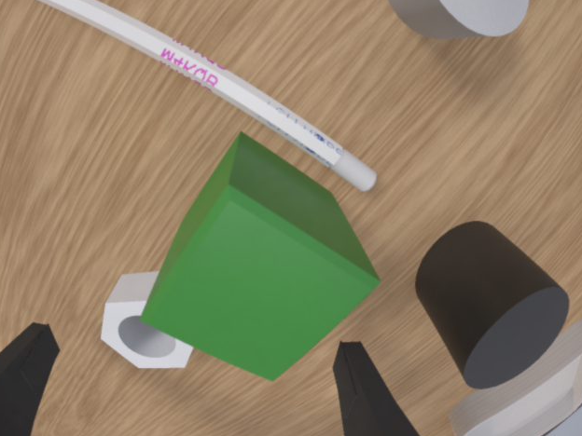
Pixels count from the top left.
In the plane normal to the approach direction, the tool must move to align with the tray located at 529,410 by 245mm to the right and 122mm down.
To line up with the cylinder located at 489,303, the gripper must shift right.
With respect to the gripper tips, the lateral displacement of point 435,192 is 84mm to the right.
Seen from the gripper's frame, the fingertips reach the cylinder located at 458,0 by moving 68mm to the right, 110mm up and 10mm back.
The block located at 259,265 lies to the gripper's right.
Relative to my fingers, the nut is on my left.
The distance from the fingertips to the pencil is 90mm.
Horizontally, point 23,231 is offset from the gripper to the left.
